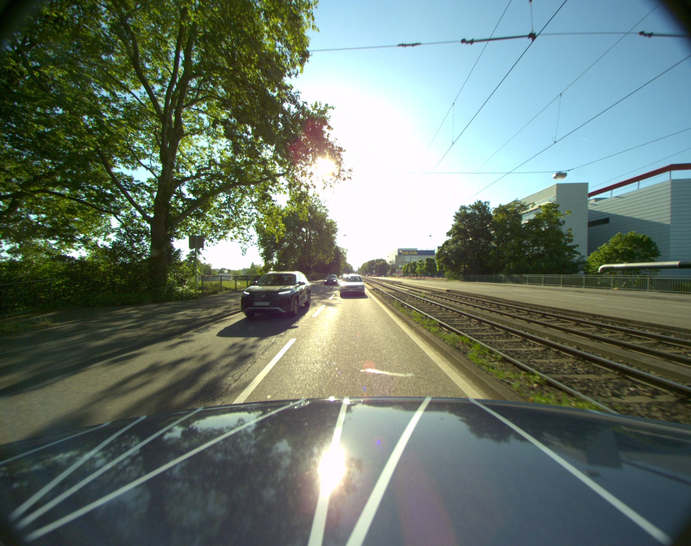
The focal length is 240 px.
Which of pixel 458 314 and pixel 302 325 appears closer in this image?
pixel 302 325

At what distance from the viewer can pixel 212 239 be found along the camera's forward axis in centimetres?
1861

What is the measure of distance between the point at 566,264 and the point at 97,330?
43.7 metres

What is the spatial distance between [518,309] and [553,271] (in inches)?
1103

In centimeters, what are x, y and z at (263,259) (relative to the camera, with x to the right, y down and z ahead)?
(-1534, -300, 4486)

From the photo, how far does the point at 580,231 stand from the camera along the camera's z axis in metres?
60.9

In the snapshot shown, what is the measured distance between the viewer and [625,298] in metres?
16.1

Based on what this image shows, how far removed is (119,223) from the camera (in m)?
13.9

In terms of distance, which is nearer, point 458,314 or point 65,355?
point 65,355

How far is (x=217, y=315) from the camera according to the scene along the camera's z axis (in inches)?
365

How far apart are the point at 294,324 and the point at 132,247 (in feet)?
43.6

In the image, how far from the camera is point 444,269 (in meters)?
55.2

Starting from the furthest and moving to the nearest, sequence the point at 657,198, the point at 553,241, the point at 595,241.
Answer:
the point at 595,241, the point at 657,198, the point at 553,241

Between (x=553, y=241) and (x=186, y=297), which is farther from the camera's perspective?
(x=553, y=241)

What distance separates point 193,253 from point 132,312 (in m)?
7.70

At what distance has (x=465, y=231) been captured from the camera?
46.4 meters

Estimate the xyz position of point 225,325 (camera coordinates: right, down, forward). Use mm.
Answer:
(-4053, 1649, 8117)

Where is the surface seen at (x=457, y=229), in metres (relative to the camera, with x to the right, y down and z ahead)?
(21.53, -8.99, 47.27)

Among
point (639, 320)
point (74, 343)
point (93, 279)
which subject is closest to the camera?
point (74, 343)

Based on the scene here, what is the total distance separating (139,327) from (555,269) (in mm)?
41670

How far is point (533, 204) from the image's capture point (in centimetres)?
3728

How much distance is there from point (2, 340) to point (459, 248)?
52.4m

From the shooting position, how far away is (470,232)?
155ft
